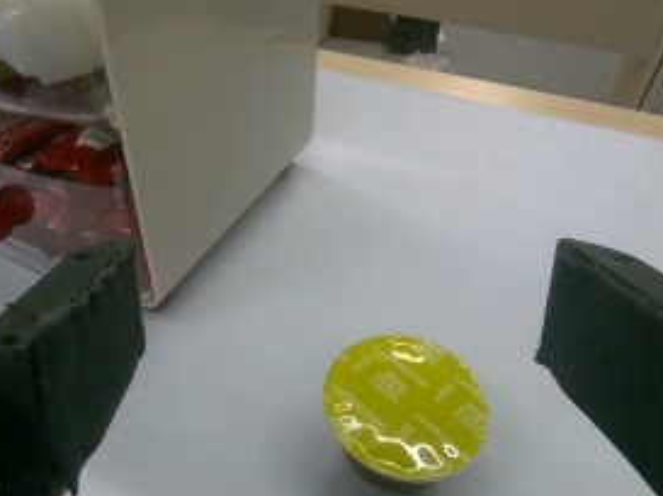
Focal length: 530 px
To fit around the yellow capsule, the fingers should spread 5.2 centimeters.
